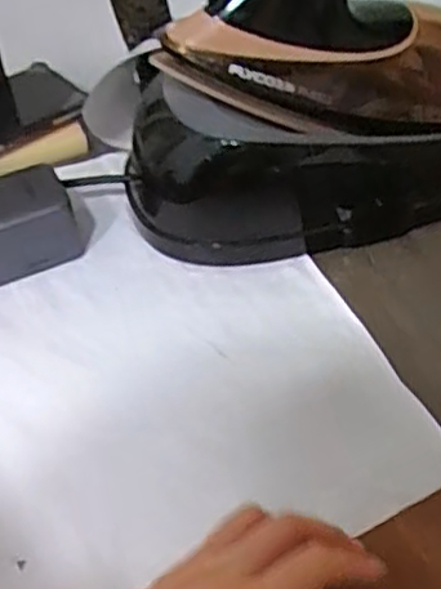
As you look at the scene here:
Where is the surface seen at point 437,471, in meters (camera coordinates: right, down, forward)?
(0.118, 0.096, 0.409)

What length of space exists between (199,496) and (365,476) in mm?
90

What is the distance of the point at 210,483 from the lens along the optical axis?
0.414 m

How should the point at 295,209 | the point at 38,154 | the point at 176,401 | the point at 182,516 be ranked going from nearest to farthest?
the point at 182,516 < the point at 176,401 < the point at 295,209 < the point at 38,154

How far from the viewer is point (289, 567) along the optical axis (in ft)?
1.035

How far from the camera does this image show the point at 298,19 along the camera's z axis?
0.466 metres

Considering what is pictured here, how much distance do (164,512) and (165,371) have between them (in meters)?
0.092

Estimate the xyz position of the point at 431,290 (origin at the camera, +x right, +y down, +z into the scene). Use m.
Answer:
(0.142, -0.003, 0.510)

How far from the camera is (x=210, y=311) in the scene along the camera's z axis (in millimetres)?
502

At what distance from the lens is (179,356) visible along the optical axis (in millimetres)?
475

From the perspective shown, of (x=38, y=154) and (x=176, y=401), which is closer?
(x=176, y=401)

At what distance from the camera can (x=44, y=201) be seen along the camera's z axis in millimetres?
515

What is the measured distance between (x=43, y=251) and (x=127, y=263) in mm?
55

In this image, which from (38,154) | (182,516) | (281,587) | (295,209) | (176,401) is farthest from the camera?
(38,154)

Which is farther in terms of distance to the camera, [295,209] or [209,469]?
[295,209]

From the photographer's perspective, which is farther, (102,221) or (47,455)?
(102,221)

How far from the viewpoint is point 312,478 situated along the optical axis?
0.411 m

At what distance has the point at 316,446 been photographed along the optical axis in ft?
1.389

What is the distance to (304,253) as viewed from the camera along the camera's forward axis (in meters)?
0.531

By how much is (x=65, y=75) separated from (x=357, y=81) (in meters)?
0.300

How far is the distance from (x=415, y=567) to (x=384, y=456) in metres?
0.064

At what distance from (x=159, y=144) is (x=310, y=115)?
10.9 centimetres

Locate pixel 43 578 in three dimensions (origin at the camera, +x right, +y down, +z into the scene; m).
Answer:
(-0.090, 0.144, 0.396)
